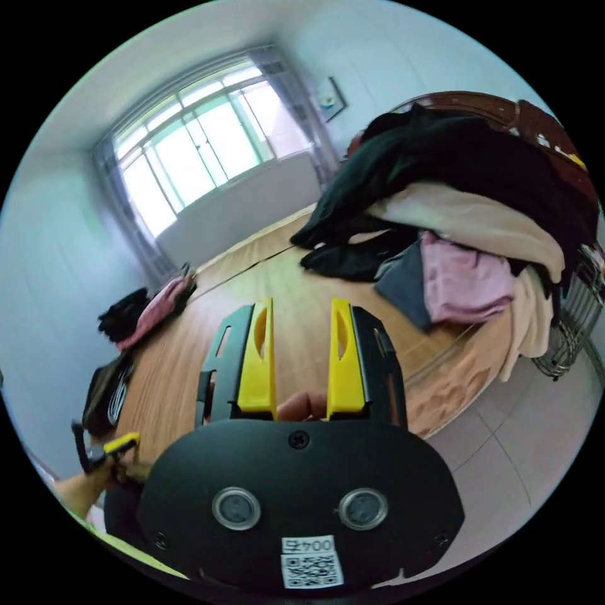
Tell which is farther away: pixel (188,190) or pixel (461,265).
pixel (188,190)

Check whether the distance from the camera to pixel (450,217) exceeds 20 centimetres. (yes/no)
yes

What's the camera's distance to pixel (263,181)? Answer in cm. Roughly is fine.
200 centimetres

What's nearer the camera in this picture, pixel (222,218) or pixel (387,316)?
pixel (387,316)

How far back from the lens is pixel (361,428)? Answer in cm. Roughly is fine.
5 centimetres

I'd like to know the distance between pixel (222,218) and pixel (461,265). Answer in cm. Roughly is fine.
261 centimetres

